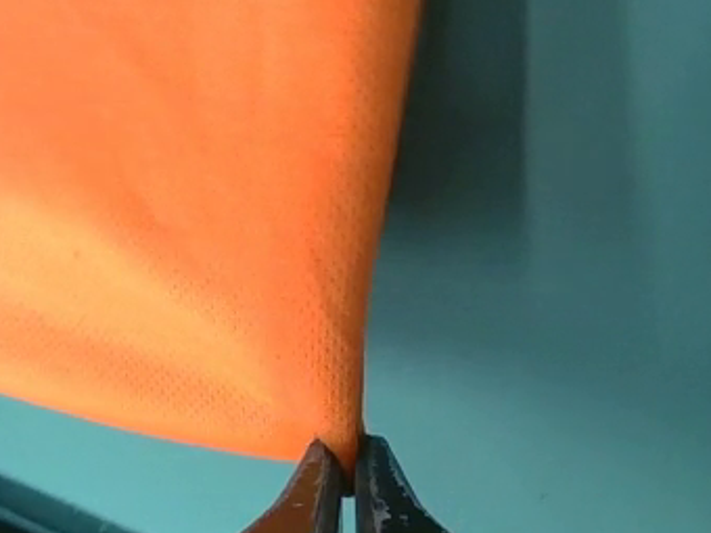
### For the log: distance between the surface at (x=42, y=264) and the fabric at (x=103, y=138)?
3 centimetres

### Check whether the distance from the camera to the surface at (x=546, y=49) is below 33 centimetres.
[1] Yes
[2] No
1

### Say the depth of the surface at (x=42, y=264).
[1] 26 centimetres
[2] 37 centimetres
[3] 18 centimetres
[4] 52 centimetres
3

